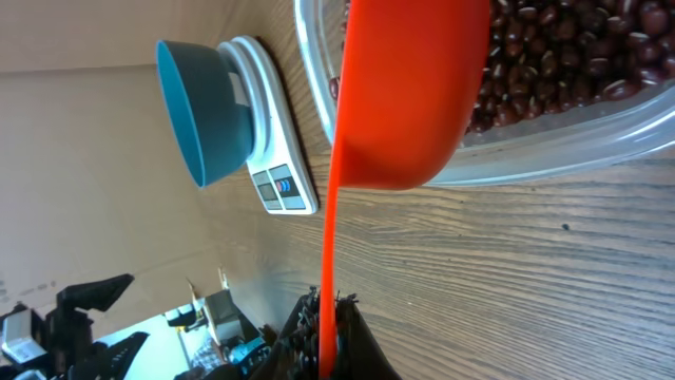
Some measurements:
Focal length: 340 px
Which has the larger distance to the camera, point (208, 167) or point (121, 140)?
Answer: Point (121, 140)
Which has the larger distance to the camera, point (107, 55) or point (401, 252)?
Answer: Point (107, 55)
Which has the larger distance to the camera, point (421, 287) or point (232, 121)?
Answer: Point (232, 121)
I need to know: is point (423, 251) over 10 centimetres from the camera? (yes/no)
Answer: Yes
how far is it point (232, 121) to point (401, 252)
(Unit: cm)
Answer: About 21.1 centimetres
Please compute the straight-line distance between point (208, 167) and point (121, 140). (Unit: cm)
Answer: About 81.6 centimetres
